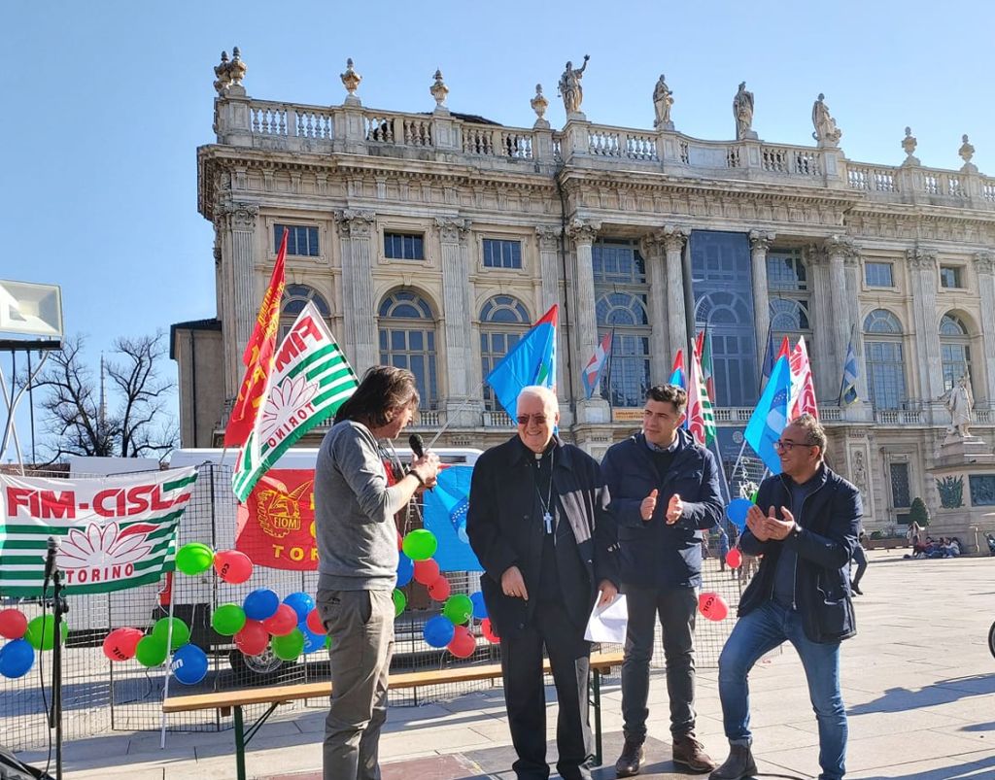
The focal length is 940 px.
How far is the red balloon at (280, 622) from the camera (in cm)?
823.4
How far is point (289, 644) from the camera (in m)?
8.44
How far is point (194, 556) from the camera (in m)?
8.04
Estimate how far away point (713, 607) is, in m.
9.16
